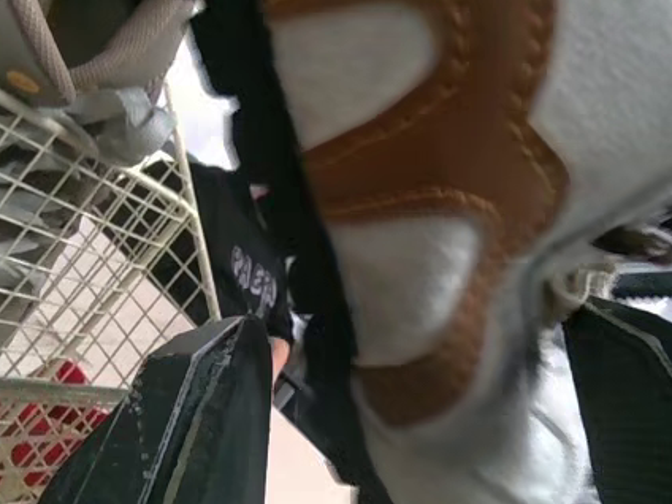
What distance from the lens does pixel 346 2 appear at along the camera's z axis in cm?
7.3

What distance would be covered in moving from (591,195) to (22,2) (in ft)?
0.471

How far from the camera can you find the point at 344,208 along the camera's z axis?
0.083 m

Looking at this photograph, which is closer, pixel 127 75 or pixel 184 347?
pixel 184 347

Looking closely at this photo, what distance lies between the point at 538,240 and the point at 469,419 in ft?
0.098

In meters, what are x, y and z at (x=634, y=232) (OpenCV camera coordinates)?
(0.040, -0.003, 0.084)

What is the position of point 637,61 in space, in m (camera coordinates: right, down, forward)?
(0.033, -0.021, 0.068)

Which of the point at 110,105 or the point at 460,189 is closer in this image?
the point at 460,189

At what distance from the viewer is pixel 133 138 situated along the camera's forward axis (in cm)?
20.5

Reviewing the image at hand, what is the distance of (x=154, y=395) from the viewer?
70mm

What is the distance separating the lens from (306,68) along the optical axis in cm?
7.8

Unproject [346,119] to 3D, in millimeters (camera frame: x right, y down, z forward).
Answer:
(1, -16, 79)

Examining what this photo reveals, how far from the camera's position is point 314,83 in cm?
7.9

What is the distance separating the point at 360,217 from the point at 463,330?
0.069 ft

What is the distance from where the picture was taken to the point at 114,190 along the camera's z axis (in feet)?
0.821

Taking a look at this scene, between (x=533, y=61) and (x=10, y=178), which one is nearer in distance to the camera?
(x=533, y=61)

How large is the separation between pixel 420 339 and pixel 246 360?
0.024m

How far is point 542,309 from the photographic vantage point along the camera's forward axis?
8.9 centimetres

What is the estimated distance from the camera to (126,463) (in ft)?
0.201

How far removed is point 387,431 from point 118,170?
179 mm
